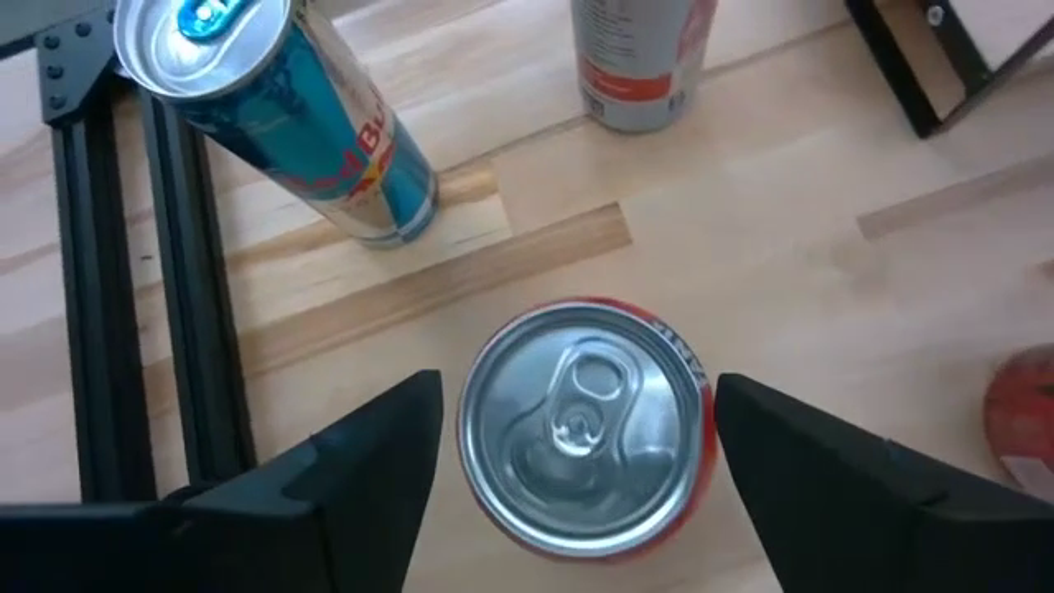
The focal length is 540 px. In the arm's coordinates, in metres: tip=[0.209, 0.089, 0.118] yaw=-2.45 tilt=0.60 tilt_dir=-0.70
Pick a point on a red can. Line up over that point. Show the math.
Red can: at (587, 424)
Where the gripper would land: (582, 398)
Error right in the image ≈ 0.001 m
Error up in the image ≈ -0.006 m
Image right, in the arm's axes = (cos(yaw), sin(yaw)) = (cos(-2.45), sin(-2.45)) = (-0.770, -0.638)
Image up, in the arm's axes = (-sin(yaw), cos(yaw)) = (0.638, -0.770)
Move = error right · image right + error up · image up = 0.001 · (-0.770, -0.638) + (-0.006) · (0.638, -0.770) = (-0.005, 0.004) m
Target = tip + move = (0.209, 0.089) + (-0.005, 0.004) = (0.204, 0.093) m
Length of the move = √((-0.005)² + 0.004²) = 0.006 m
Lined up to begin with (within 0.02 m)? 0.006 < 0.02, so yes
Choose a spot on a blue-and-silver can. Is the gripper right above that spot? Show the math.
Blue-and-silver can: at (282, 114)
Where the gripper would land: (582, 398)
Error right in the image ≈ -0.084 m
Error up in the image ≈ 0.082 m
Image right, in the arm's axes = (cos(yaw), sin(yaw)) = (cos(-2.45), sin(-2.45)) = (-0.770, -0.638)
Image up, in the arm's axes = (-sin(yaw), cos(yaw)) = (0.638, -0.770)
Move = error right · image right + error up · image up = -0.084 · (-0.770, -0.638) + 0.082 · (0.638, -0.770) = (0.117, -0.010) m
Target = tip + move = (0.209, 0.089) + (0.117, -0.010) = (0.326, 0.079) m
Length of the move = √(0.117² + (-0.010)²) = 0.117 m
Lined up (within 0.02 m)? 0.117 ≥ 0.02, so no
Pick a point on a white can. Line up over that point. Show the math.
White can: at (639, 60)
Where the gripper would land: (582, 398)
Error right in the image ≈ 0.023 m
Error up in the image ≈ 0.130 m
Image right, in the arm's axes = (cos(yaw), sin(yaw)) = (cos(-2.45), sin(-2.45)) = (-0.770, -0.638)
Image up, in the arm's axes = (-sin(yaw), cos(yaw)) = (0.638, -0.770)
Move = error right · image right + error up · image up = 0.023 · (-0.770, -0.638) + 0.130 · (0.638, -0.770) = (0.065, -0.115) m
Target = tip + move = (0.209, 0.089) + (0.065, -0.115) = (0.274, -0.026) m
Length of the move = √(0.065² + (-0.115)²) = 0.132 m
Lined up to begin with (within 0.02 m)? 0.132 ≥ 0.02, so no
